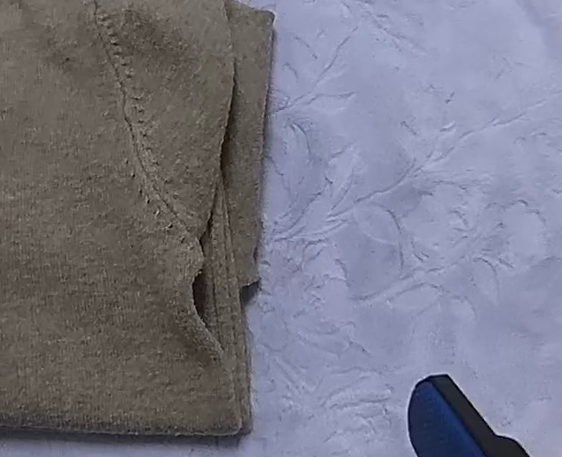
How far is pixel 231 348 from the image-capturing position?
238mm

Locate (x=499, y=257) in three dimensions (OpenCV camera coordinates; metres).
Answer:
(0.118, 0.015, 0.271)

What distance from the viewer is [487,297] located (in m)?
0.265

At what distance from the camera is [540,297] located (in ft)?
0.876

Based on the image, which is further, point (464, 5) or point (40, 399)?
point (464, 5)

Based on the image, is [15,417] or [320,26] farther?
[320,26]

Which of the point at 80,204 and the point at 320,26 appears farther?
the point at 320,26

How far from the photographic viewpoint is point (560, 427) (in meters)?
0.250

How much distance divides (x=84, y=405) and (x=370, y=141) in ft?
0.641

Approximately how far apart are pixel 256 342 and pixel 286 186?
0.080m

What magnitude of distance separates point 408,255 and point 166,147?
5.17 inches

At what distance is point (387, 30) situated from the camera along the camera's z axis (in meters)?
0.303

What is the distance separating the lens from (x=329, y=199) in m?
0.276

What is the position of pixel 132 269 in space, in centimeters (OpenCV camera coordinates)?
(-6.2, 1.7, 21.8)

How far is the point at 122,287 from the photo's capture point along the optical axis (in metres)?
0.217

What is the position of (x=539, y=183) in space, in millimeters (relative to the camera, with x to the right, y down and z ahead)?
(151, -25, 284)

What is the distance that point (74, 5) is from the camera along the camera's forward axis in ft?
0.807

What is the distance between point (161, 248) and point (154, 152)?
0.044 metres

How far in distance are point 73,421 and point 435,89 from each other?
0.258 meters

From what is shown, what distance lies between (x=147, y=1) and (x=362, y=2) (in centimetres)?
13.4

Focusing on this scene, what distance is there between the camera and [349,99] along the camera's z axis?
11.42 inches
